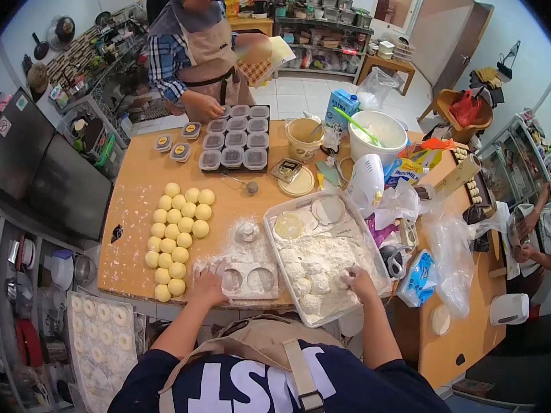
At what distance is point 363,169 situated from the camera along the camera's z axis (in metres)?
0.564

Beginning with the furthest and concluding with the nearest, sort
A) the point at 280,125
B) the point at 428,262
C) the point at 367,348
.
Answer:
1. the point at 280,125
2. the point at 428,262
3. the point at 367,348

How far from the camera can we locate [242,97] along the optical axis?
1001 mm

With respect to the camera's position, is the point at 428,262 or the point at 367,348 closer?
the point at 367,348

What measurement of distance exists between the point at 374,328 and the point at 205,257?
0.511 m

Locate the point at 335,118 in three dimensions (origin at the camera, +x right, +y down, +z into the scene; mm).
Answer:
(232, -346, 754)

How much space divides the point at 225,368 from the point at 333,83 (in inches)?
101.43

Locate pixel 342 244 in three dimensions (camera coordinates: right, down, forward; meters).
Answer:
(0.210, 0.117, 0.633)

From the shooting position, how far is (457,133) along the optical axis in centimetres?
142.3

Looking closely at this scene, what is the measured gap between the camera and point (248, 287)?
1.912 ft

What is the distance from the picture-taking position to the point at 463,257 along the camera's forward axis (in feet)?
1.875

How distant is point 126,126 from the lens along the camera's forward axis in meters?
1.598

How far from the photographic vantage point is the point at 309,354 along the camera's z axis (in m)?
0.225

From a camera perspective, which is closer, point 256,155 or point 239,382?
point 239,382

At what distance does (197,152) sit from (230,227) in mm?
359

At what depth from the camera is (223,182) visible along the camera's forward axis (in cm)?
71.8

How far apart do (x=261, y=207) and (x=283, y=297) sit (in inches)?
11.64

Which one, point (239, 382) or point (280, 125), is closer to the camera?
point (239, 382)

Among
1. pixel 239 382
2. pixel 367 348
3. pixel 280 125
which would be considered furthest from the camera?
pixel 280 125

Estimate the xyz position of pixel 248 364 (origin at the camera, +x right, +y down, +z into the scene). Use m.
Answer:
(-0.036, 0.207, 0.219)

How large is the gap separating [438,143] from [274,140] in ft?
2.051

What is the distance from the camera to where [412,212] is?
574mm

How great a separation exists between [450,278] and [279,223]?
0.630 metres
